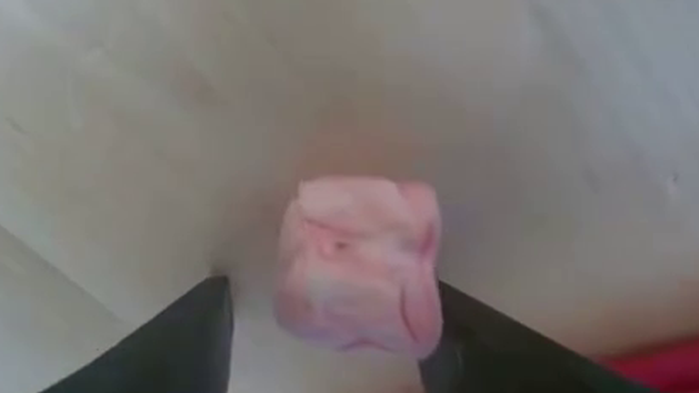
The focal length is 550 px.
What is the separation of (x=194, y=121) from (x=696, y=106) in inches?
3.13

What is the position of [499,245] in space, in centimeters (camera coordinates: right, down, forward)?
(2.6, 0.9, 10.0)

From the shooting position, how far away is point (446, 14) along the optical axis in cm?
8.5

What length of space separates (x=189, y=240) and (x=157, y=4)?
0.038 meters

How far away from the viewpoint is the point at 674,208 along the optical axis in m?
0.102

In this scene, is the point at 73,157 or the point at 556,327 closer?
the point at 73,157

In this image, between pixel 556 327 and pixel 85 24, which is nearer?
pixel 85 24

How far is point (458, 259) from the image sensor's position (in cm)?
10.0

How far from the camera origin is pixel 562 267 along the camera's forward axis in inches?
4.08

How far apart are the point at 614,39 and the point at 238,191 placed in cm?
6.2

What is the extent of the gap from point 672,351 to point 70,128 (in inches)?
4.62

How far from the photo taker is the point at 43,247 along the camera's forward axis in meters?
0.088

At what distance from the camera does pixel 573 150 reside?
9.6 centimetres

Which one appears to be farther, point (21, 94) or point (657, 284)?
point (657, 284)

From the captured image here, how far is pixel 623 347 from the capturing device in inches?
4.42

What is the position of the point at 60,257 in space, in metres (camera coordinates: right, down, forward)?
(-0.050, 0.011, 0.089)

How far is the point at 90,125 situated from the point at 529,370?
0.072 m

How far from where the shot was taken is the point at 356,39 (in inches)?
3.31

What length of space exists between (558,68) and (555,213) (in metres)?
0.024

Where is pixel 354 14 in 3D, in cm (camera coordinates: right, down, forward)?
(0.0, -2.7, 8.3)

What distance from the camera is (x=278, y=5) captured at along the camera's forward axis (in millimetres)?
81
